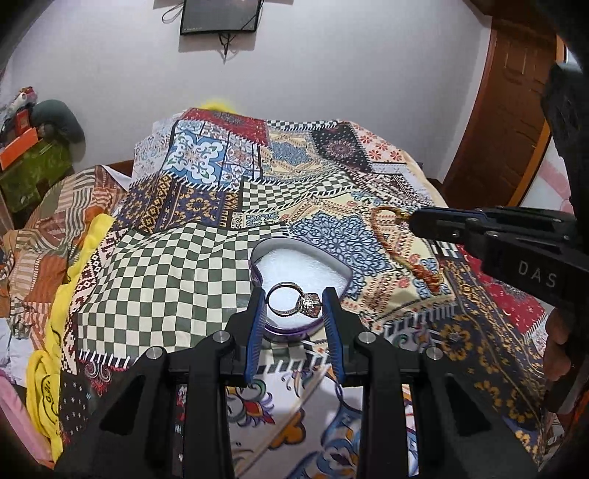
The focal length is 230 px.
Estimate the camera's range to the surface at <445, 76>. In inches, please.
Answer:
46 in
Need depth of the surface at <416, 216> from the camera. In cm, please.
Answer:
14 cm
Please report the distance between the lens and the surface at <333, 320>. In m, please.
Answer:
0.09 m
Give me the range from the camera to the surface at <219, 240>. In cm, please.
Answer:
28 cm
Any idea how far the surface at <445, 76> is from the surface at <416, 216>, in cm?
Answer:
200 cm
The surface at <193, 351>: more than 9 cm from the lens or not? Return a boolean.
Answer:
False
